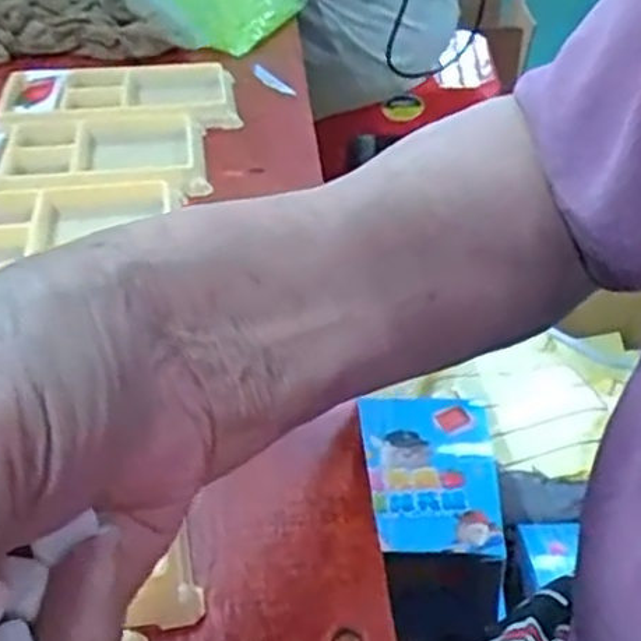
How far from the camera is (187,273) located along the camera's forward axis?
0.183 m

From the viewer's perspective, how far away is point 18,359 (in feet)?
0.450

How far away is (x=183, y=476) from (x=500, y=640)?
0.677 feet

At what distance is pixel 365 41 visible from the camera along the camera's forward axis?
1.011 m

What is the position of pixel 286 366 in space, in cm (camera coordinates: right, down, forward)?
(-0.8, 1.1, 20.5)

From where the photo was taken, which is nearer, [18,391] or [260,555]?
[18,391]

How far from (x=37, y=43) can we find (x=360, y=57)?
0.534 metres

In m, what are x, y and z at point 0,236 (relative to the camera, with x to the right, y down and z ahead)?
(-0.135, -0.035, 0.361)

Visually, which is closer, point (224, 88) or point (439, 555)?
point (224, 88)

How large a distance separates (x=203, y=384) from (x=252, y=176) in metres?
0.265

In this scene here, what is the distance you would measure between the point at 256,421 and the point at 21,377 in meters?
0.075

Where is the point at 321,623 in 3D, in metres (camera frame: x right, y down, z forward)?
(0.000, 0.078, 0.223)

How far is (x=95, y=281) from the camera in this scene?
16.0cm

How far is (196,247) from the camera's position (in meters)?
0.188

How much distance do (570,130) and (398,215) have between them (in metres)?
0.066

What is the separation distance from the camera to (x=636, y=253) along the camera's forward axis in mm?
246

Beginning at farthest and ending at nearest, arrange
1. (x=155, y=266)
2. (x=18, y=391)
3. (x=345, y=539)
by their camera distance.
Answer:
(x=345, y=539) → (x=155, y=266) → (x=18, y=391)

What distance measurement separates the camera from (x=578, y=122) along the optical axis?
26.1cm

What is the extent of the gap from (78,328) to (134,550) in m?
0.052

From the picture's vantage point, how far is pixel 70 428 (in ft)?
0.453

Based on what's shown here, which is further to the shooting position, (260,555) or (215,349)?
(260,555)

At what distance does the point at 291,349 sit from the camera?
8.07 inches

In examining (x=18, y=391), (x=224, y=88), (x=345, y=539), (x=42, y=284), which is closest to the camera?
(x=18, y=391)
